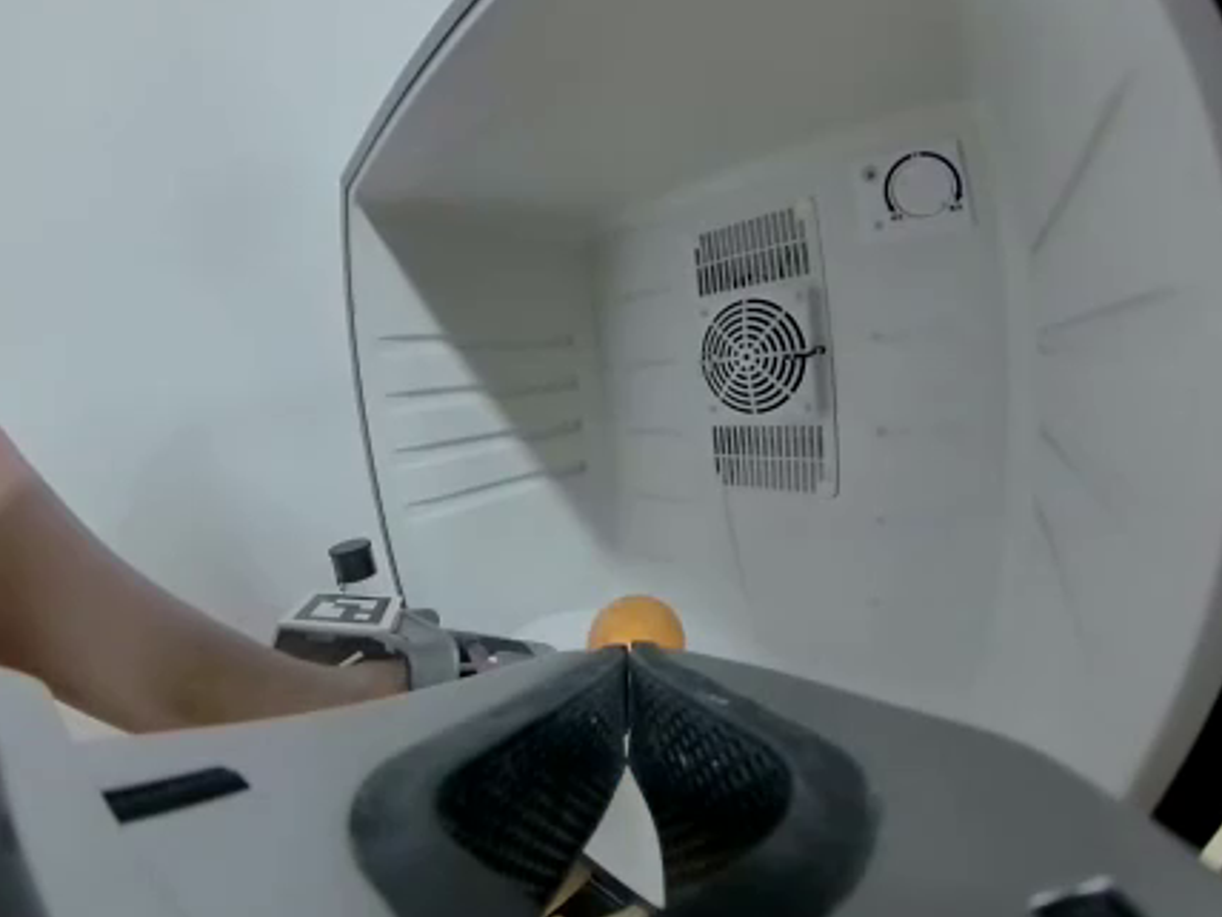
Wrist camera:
Prompt: How wide does the hand have to open to take the fan vent? Reply in plain English.
Response: Around 7.8 centimeters, I'd say.

